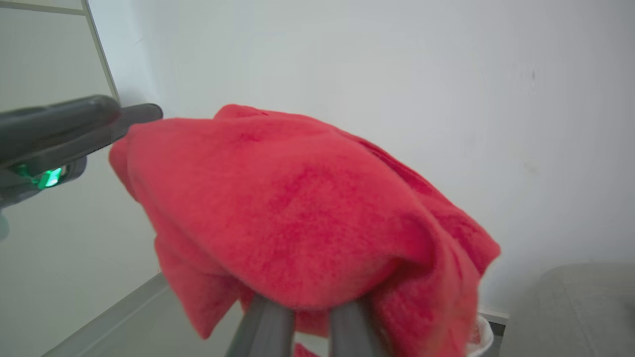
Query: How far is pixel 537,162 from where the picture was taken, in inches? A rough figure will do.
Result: 16
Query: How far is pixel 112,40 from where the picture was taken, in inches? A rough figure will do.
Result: 28
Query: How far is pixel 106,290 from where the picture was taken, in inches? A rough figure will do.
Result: 28
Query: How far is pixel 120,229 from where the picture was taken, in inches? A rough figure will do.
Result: 29
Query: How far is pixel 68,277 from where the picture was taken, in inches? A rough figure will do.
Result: 25
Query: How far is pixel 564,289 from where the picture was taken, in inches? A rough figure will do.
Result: 13
